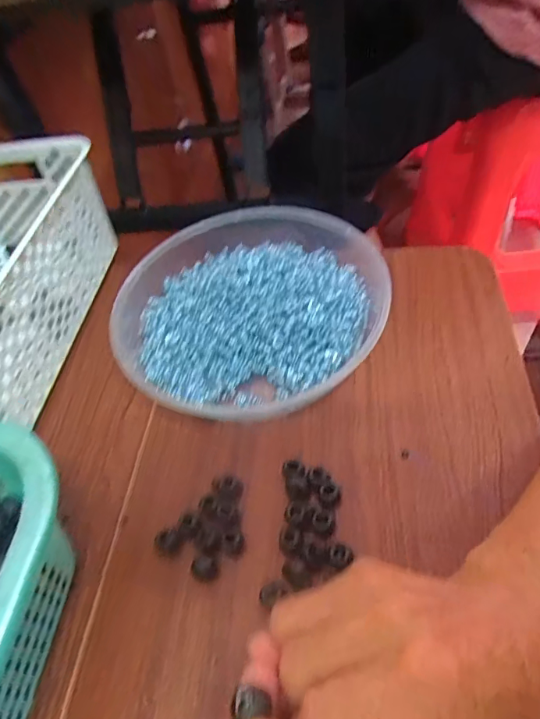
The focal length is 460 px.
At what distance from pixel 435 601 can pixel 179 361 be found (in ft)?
0.836

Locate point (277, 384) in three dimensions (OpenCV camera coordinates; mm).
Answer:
(6, 19, 354)

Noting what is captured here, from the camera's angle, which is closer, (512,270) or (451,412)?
(451,412)

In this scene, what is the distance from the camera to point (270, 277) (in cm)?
37.5

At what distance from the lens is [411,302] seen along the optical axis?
0.395 meters

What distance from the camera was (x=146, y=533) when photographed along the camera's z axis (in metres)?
0.309

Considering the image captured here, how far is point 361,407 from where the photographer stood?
0.341m

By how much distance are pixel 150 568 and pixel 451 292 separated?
1.057 ft

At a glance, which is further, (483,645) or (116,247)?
(116,247)

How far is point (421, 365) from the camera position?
36.1cm

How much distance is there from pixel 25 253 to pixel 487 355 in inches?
14.71

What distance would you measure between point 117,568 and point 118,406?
129mm

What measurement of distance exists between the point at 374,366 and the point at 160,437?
0.175 m

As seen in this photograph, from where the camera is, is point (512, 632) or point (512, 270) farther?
point (512, 270)

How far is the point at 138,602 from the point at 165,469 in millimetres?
86

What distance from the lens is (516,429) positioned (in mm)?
317

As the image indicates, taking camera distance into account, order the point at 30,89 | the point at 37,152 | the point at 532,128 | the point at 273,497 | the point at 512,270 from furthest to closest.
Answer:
the point at 512,270
the point at 532,128
the point at 30,89
the point at 37,152
the point at 273,497

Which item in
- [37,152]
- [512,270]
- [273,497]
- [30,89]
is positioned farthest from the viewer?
[512,270]

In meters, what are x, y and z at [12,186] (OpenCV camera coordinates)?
(-0.282, -0.189, 0.501)

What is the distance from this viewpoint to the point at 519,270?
35.47 inches

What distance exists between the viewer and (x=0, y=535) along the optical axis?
27.1 cm

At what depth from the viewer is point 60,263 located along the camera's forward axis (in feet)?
1.332

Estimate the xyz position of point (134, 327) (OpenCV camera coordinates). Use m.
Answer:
(-0.125, -0.029, 0.423)
